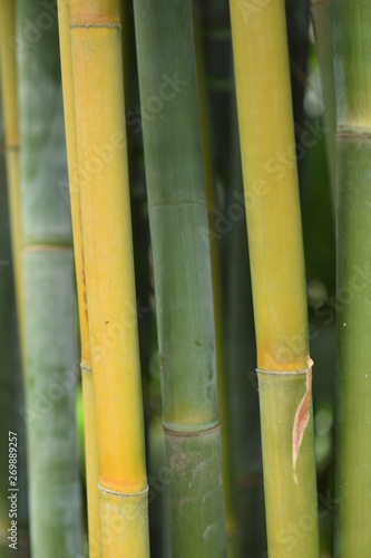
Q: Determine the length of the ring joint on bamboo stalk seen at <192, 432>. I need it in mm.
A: 50 millimetres.
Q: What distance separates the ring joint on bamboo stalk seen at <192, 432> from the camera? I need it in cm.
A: 94.5 centimetres.
